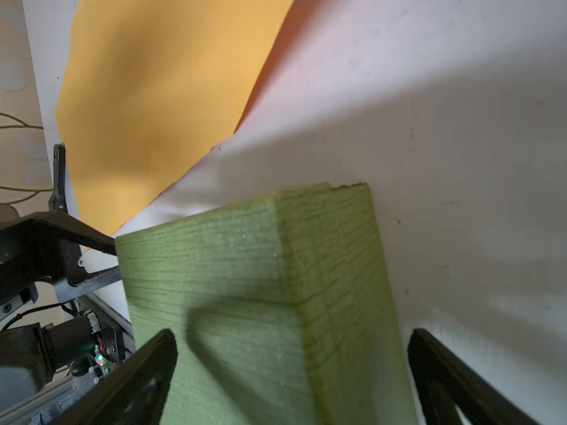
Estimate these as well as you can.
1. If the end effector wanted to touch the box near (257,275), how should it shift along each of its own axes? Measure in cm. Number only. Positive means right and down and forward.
[-0.9, -3.9, -0.7]
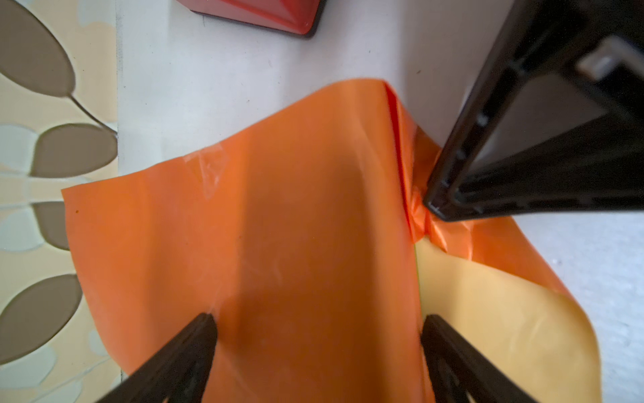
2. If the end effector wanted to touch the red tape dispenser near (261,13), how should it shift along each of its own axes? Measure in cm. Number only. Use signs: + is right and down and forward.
[-3.7, -12.4, 12.1]
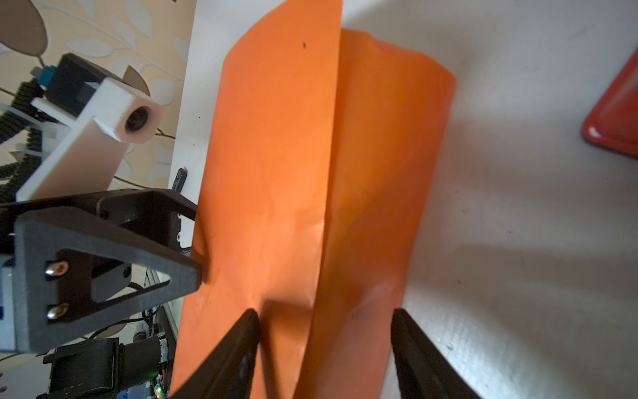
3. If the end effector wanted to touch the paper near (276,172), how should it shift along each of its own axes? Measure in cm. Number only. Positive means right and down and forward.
[-1.8, -5.6, 1.8]
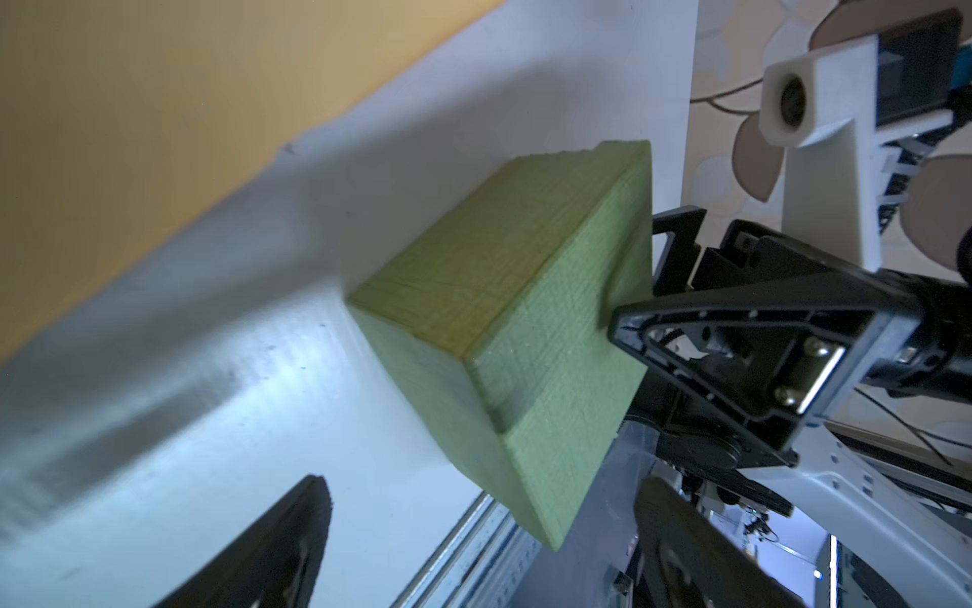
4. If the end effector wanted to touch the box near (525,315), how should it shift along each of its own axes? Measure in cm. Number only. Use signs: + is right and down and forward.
[1.5, -3.3, 3.9]
